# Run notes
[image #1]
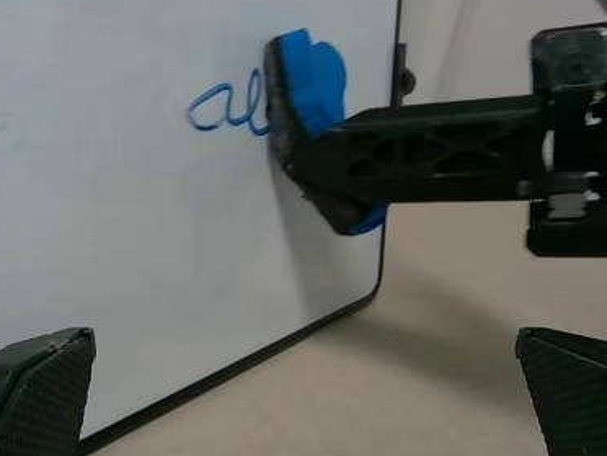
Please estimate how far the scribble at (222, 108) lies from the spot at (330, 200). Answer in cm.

around 4.5 centimeters

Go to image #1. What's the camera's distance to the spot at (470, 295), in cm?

around 33.5 centimeters

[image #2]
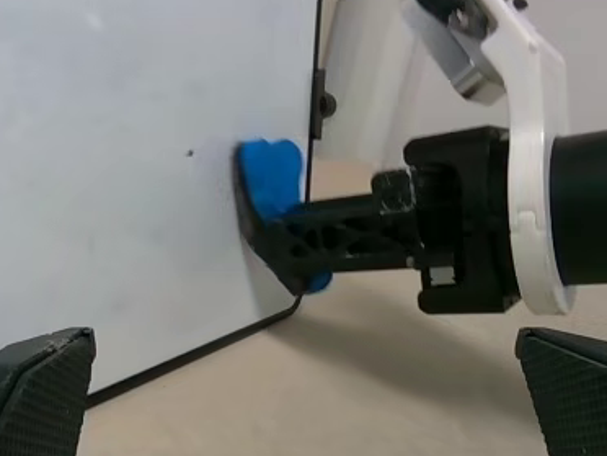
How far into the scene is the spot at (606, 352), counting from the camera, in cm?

around 8.7 centimeters

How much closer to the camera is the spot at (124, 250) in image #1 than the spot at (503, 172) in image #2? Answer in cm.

3.8 centimeters

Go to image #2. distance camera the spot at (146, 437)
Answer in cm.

around 19.6 centimeters

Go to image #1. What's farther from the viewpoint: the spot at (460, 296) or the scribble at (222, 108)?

the spot at (460, 296)

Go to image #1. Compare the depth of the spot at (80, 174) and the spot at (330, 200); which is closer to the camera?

the spot at (80, 174)

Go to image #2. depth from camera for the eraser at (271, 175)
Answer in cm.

around 25.3 centimeters

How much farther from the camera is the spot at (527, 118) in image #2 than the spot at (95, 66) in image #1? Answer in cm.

4.4 centimeters

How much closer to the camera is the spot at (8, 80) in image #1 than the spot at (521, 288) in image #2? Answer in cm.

6.9 centimeters

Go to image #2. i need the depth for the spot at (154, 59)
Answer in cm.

around 20.0 centimeters

